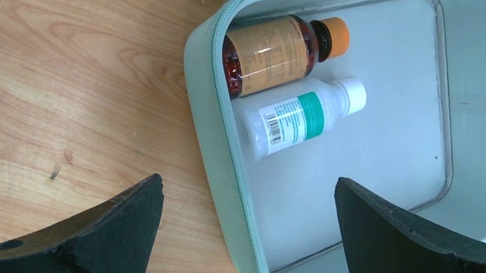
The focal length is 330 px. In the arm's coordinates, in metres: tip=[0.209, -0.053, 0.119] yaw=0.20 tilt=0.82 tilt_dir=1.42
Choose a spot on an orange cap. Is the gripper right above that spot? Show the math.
Orange cap: at (334, 24)
Where the gripper would land: (224, 167)
Gap right in the image ≈ 0.089 m
Gap up in the image ≈ 0.093 m
Image right, in the arm's axes = (cos(yaw), sin(yaw)) = (cos(0.20), sin(0.20)) = (0.980, 0.199)
Image up, in the arm's axes = (-sin(yaw), cos(yaw)) = (-0.199, 0.980)
Move = gap right * image right + gap up * image up = 0.089 * (0.980, 0.199) + 0.093 * (-0.199, 0.980) = (0.069, 0.109) m
Target = tip + move = (0.209, -0.053) + (0.069, 0.109) = (0.278, 0.056) m
Distance to move = sqrt(0.069^2 + 0.109^2) = 0.129 m
Lined up (within 0.02 m)? 0.129 >= 0.02, so no
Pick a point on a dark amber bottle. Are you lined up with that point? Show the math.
Dark amber bottle: at (275, 49)
Where the gripper would land: (224, 167)
Gap right in the image ≈ 0.040 m
Gap up in the image ≈ 0.070 m
Image right, in the arm's axes = (cos(yaw), sin(yaw)) = (cos(0.20), sin(0.20)) = (0.980, 0.199)
Image up, in the arm's axes = (-sin(yaw), cos(yaw)) = (-0.199, 0.980)
Move = gap right * image right + gap up * image up = 0.040 * (0.980, 0.199) + 0.070 * (-0.199, 0.980) = (0.025, 0.077) m
Target = tip + move = (0.209, -0.053) + (0.025, 0.077) = (0.234, 0.024) m
Distance to move = sqrt(0.025^2 + 0.077^2) = 0.081 m
Lined up (within 0.02 m)? 0.081 >= 0.02, so no
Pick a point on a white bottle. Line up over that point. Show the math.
White bottle: at (284, 115)
Where the gripper would land: (224, 167)
Gap right in the image ≈ 0.048 m
Gap up in the image ≈ 0.028 m
Image right, in the arm's axes = (cos(yaw), sin(yaw)) = (cos(0.20), sin(0.20)) = (0.980, 0.199)
Image up, in the arm's axes = (-sin(yaw), cos(yaw)) = (-0.199, 0.980)
Move = gap right * image right + gap up * image up = 0.048 * (0.980, 0.199) + 0.028 * (-0.199, 0.980) = (0.041, 0.037) m
Target = tip + move = (0.209, -0.053) + (0.041, 0.037) = (0.250, -0.016) m
Distance to move = sqrt(0.041^2 + 0.037^2) = 0.055 m
Lined up already (within 0.02 m)? 0.055 >= 0.02, so no
